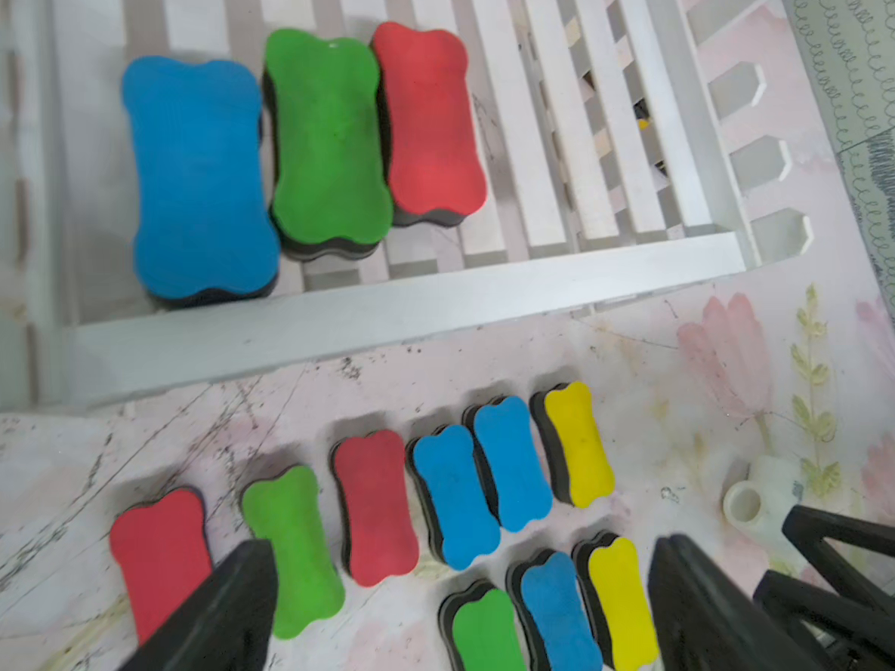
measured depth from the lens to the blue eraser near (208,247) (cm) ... 15
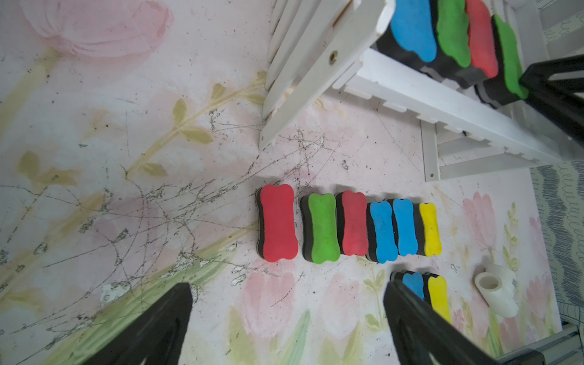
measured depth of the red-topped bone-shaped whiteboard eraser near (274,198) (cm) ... 21
